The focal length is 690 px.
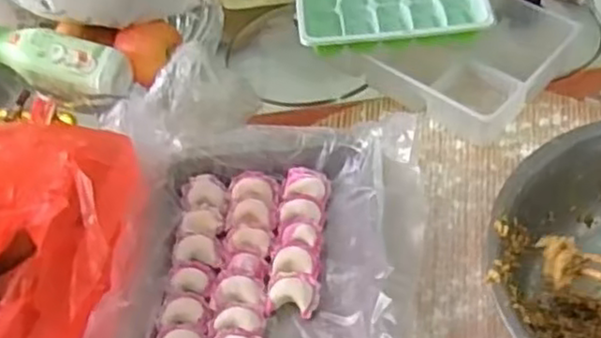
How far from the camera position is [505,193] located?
0.506 metres

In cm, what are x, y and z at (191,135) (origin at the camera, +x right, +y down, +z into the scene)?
(-10.3, -3.0, 69.8)

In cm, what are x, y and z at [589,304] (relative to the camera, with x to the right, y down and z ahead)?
(23.6, 11.0, 53.7)

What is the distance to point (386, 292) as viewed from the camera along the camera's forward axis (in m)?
0.518

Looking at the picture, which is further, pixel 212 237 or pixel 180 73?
pixel 180 73

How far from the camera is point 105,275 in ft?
1.852

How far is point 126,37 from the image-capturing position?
0.756 m

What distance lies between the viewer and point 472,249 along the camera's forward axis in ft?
1.998

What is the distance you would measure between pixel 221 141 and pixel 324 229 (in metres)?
0.133

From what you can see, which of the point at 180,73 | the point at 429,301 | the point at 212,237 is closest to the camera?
the point at 429,301

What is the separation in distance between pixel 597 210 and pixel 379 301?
0.218 meters

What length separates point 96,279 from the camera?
555 mm

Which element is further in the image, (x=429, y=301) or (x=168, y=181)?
(x=168, y=181)

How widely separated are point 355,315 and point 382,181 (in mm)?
124

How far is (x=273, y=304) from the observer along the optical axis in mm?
576

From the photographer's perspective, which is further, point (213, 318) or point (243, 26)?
point (243, 26)

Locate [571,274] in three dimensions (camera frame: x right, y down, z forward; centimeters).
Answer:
(17.9, 7.0, 43.9)

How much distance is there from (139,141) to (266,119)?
12.9 centimetres

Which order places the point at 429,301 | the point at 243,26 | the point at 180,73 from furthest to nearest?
the point at 243,26 → the point at 180,73 → the point at 429,301

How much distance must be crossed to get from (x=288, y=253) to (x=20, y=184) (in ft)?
0.721

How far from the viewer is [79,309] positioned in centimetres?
54.4

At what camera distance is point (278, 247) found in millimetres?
619

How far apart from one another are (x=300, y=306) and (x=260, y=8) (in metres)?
0.473
